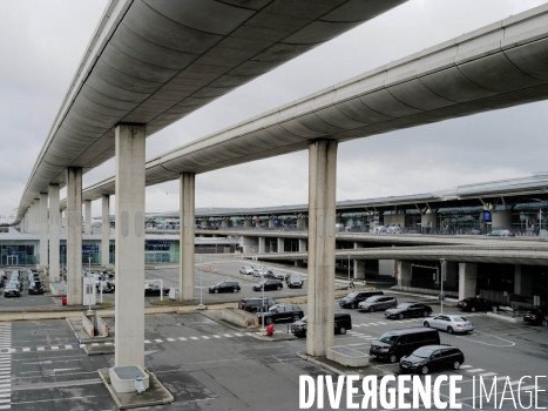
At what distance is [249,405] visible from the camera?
2060cm

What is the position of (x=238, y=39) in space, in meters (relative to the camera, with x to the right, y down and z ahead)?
(-1.00, -4.68, 14.25)

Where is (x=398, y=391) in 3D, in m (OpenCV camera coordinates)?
(5.60, 8.40, 23.17)

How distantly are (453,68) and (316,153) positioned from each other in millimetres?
11869

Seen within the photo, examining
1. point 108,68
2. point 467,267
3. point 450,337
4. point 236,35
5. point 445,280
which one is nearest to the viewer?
point 236,35

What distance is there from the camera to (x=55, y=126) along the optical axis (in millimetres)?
31742

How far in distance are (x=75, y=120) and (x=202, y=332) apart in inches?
682

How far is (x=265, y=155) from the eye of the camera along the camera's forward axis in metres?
36.9

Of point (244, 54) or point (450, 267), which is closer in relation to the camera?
point (244, 54)

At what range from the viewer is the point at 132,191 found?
977 inches

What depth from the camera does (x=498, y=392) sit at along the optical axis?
23636 mm

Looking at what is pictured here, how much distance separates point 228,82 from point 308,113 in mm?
7273

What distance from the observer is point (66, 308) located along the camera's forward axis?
143 ft

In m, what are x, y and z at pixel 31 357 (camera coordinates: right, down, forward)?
(-13.60, 8.51, 27.85)

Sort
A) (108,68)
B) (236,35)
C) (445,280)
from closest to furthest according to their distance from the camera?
1. (236,35)
2. (108,68)
3. (445,280)

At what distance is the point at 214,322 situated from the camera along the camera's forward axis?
40.1 meters

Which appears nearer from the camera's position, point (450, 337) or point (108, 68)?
point (108, 68)

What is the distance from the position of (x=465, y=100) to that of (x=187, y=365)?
18.7 m

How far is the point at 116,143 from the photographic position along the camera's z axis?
2568 centimetres

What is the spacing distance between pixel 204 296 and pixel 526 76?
4293 centimetres

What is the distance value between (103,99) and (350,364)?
58.0 feet

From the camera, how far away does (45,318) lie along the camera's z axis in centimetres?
4009

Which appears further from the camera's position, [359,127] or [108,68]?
[359,127]
